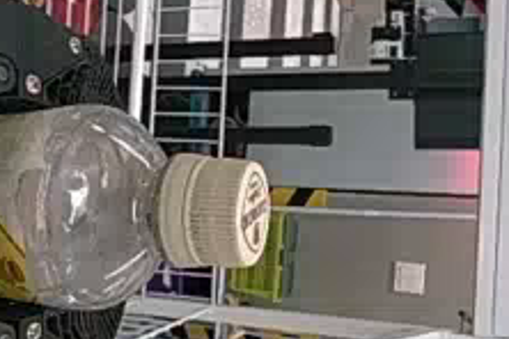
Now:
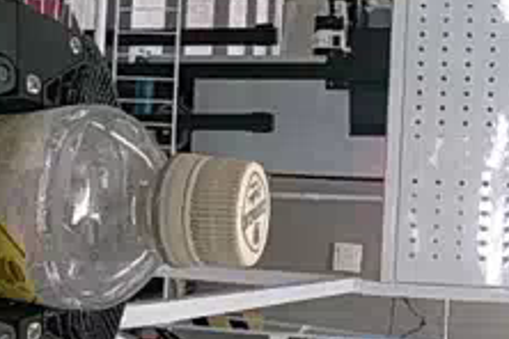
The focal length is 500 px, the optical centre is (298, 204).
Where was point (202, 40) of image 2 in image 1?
[257, 51]
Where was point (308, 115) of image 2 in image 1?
[369, 127]
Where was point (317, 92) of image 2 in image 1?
[379, 103]
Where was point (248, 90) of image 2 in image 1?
[305, 102]
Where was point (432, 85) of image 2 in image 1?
out of view
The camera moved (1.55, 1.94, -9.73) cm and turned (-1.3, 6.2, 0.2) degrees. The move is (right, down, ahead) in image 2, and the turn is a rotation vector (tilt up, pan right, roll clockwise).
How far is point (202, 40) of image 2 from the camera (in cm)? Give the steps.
Match in image 1: (257, 51)
Lens distortion: small
Corrected for the turn = (257, 51) rotated by (1.3, -6.2, -0.2) degrees = (201, 36)
Parallax in y = 36 - 40 = -4 px, too small to triangulate
Estimated depth ≈ 180.7 cm
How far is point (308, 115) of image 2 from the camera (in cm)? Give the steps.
Match in image 1: (369, 127)
Lens distortion: small
Corrected for the turn = (369, 127) rotated by (1.3, -6.2, -0.2) degrees = (314, 116)
Parallax in x = 314 - 308 = 6 px, too small to triangulate
Estimated depth ≈ 228.9 cm
